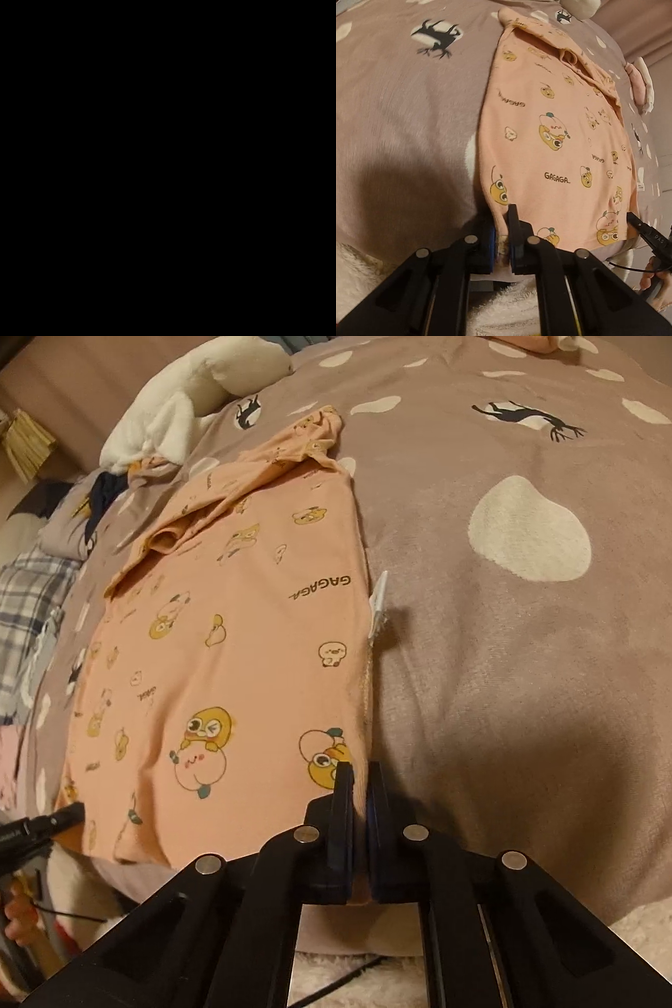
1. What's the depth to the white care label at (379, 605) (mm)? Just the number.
132
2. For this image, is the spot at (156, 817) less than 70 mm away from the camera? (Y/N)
N.
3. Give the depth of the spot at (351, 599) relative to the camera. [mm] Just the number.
143
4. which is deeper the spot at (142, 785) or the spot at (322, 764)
spot at (142, 785)
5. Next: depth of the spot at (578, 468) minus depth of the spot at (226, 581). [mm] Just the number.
-85
